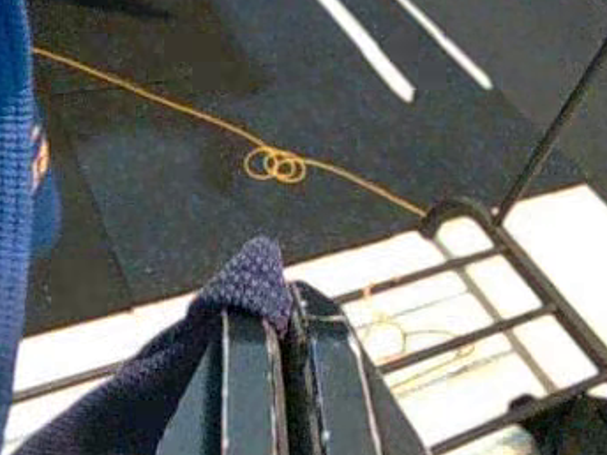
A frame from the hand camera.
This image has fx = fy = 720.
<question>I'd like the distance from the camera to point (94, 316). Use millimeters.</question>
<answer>~934 millimeters.</answer>
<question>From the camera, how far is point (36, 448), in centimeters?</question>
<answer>~11.7 centimeters.</answer>
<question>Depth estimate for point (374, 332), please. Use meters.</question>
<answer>~1.033 meters.</answer>
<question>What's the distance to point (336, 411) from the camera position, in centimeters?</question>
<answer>~7.9 centimeters.</answer>
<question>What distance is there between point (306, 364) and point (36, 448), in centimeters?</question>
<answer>~5.8 centimeters.</answer>
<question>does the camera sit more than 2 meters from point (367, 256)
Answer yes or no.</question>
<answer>No.</answer>
